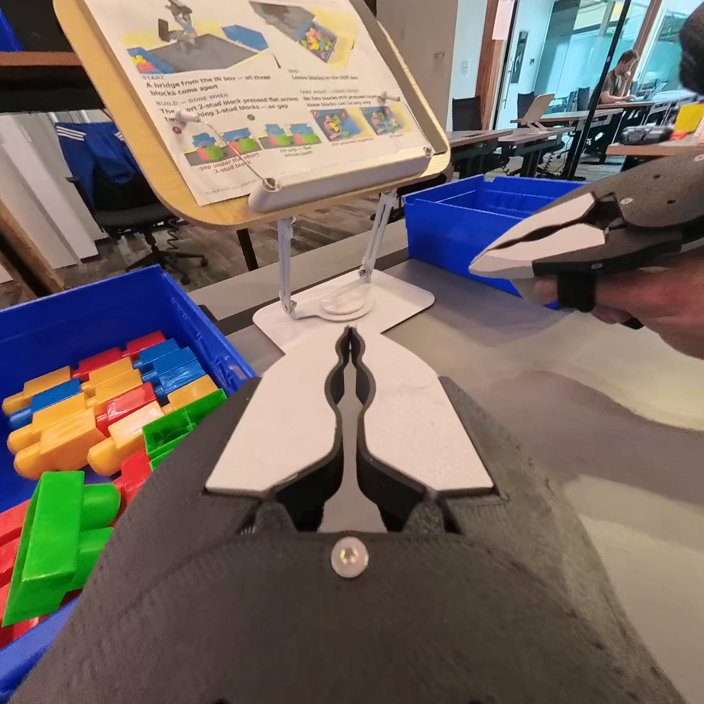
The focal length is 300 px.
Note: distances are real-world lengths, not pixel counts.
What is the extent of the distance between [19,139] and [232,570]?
401.9cm

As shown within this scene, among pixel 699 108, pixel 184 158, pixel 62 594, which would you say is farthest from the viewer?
pixel 699 108

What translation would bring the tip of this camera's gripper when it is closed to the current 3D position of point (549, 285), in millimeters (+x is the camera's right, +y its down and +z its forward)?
(149, -40, 80)

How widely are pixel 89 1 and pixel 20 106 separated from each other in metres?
1.403

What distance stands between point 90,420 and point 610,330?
526mm

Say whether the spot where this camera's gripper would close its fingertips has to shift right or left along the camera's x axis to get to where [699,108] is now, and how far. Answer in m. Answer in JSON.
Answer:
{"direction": "right", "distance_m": 1.497}

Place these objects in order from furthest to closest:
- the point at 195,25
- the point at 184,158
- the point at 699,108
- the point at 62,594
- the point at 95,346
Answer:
the point at 699,108 → the point at 95,346 → the point at 195,25 → the point at 184,158 → the point at 62,594

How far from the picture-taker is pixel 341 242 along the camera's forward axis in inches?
25.26

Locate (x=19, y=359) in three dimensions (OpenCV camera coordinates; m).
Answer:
(-0.327, 0.007, 0.291)

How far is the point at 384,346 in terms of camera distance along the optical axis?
11.0cm

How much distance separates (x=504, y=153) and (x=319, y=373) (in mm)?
3609

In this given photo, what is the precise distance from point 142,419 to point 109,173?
2.873 metres

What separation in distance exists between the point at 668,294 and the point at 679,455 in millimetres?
124

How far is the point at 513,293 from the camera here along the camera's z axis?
0.410m

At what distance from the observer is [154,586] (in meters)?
0.046

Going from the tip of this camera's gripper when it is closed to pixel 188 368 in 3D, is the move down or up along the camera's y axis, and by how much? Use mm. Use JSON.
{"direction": "down", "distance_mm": 27}

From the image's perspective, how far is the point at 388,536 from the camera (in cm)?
5.2

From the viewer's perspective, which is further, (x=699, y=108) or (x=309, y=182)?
(x=699, y=108)

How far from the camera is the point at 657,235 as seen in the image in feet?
0.567

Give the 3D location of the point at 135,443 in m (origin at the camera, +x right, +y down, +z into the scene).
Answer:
(-0.169, 0.072, 0.231)

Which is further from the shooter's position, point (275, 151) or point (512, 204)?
point (512, 204)

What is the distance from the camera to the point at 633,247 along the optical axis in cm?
17.6

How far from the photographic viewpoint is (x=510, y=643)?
41 millimetres

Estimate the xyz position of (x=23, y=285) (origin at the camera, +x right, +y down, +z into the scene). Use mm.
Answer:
(-2096, -422, 1883)

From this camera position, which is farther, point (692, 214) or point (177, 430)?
point (177, 430)

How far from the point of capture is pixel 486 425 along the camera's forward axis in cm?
7.8

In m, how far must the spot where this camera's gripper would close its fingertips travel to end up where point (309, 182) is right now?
0.178
